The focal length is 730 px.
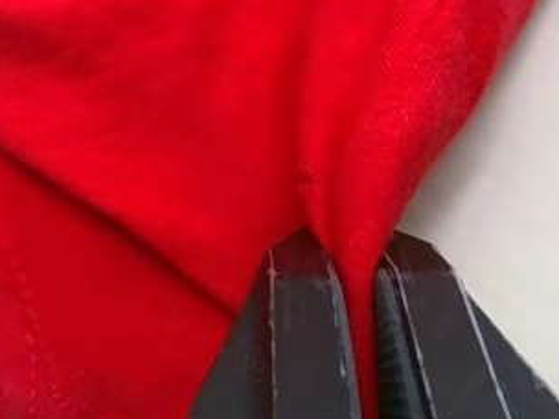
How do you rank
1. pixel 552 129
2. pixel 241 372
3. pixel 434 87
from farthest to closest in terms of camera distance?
pixel 552 129 → pixel 434 87 → pixel 241 372

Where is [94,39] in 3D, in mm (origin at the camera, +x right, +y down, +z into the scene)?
(-30, -28, 117)

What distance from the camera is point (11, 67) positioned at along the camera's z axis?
115mm

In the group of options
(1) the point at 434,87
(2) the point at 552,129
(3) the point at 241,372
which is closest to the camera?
(3) the point at 241,372

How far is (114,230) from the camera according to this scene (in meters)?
0.106

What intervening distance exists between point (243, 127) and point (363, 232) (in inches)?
1.44

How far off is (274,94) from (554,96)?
0.179 feet

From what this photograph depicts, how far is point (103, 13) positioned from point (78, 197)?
0.108 feet

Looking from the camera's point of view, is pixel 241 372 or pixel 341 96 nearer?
pixel 241 372

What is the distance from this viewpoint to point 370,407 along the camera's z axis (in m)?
0.075

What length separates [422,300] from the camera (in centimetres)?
7.2

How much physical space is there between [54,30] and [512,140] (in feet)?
0.264

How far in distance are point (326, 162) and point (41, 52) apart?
5.3 cm

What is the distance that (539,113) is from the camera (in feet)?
0.428

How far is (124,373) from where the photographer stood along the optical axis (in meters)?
0.095

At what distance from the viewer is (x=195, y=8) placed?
122 mm

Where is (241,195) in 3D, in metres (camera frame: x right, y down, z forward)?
(-0.006, -0.002, 0.105)

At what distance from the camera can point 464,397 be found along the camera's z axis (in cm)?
6.3

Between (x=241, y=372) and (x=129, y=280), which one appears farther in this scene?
(x=129, y=280)

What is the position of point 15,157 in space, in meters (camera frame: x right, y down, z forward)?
(-0.040, -0.008, 0.109)

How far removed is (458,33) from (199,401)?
0.062 metres

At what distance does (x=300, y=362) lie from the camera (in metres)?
0.065
